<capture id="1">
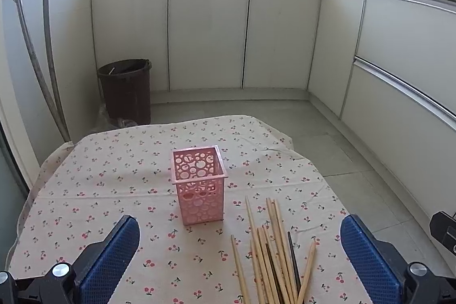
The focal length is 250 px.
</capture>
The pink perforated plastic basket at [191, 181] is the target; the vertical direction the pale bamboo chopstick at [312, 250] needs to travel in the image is up.
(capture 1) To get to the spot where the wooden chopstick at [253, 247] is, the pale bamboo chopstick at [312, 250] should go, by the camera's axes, 9.0 cm to the left, 0.7 cm up and 1.0 cm forward.
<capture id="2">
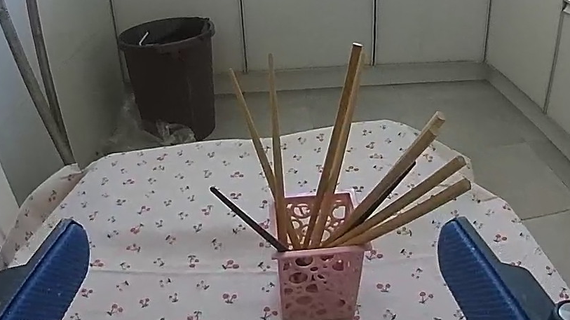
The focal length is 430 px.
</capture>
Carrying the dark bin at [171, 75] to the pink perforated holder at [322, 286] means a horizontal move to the right in the frame.
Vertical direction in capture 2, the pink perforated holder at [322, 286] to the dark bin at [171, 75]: up.
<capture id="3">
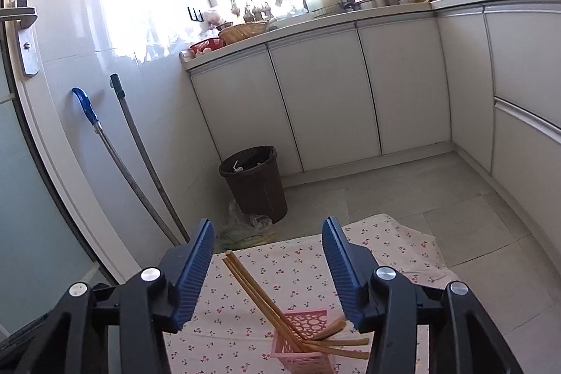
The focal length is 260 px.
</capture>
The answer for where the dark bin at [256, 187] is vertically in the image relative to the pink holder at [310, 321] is up.
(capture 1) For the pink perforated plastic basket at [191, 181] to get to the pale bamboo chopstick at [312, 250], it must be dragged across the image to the right.
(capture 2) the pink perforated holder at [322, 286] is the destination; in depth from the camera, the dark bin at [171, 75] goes closer
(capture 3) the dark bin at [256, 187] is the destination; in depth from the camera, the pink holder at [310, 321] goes farther
